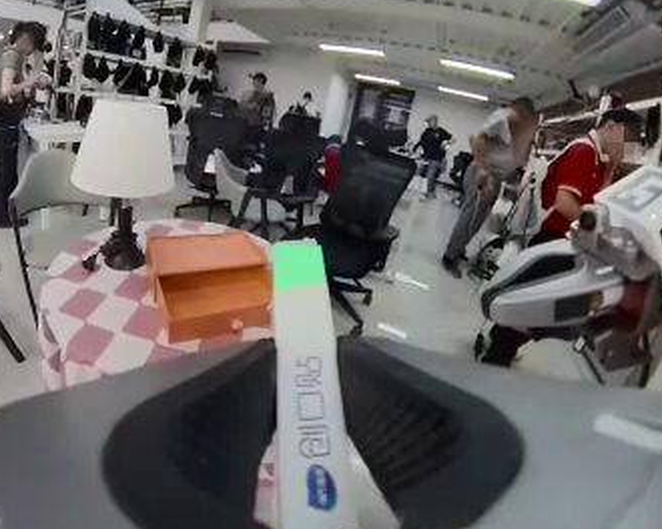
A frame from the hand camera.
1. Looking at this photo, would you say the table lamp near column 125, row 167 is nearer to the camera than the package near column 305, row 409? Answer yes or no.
no
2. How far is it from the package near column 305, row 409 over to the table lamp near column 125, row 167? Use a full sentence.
The direct distance between the package near column 305, row 409 and the table lamp near column 125, row 167 works out to 542 millimetres.
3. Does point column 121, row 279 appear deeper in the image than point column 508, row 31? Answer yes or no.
no
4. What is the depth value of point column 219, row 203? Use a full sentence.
In camera coordinates, point column 219, row 203 has a depth of 2852 millimetres.
